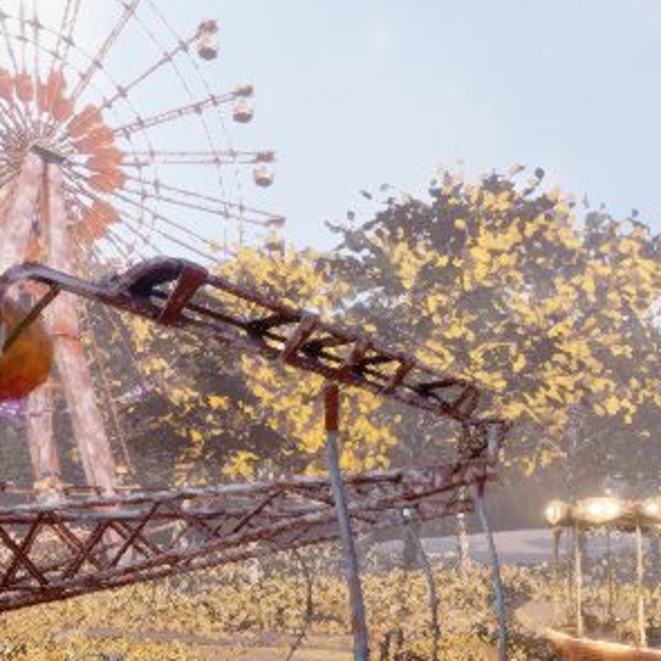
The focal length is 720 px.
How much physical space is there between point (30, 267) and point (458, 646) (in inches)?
915

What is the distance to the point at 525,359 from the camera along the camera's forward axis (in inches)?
1886

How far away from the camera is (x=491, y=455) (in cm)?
353

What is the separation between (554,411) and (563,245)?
2245 cm

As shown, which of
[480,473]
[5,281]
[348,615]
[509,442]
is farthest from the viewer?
[509,442]

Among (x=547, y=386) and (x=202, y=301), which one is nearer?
(x=202, y=301)

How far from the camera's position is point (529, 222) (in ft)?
178

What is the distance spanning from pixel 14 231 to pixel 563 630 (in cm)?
3645

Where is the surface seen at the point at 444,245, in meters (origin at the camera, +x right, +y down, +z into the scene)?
(8.03, -5.75, 53.14)

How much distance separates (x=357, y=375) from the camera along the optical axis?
2920 millimetres

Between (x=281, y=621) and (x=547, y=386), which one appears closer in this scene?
(x=281, y=621)

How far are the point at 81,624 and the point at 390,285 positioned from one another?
30.9 metres

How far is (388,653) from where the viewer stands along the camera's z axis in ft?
69.0

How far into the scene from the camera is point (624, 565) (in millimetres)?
73692

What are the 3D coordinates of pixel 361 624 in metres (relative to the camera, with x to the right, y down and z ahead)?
(0.09, 0.84, 1.95)

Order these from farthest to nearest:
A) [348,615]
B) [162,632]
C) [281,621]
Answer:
[348,615], [281,621], [162,632]

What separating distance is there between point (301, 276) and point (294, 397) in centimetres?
749

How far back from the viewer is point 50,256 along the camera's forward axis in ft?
144

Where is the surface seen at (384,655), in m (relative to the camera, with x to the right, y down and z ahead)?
(1.62, 10.00, 21.00)

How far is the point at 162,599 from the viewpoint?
34.6 metres

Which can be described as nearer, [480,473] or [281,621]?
[480,473]

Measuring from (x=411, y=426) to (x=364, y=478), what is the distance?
57.8m

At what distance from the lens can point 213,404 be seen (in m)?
34.9
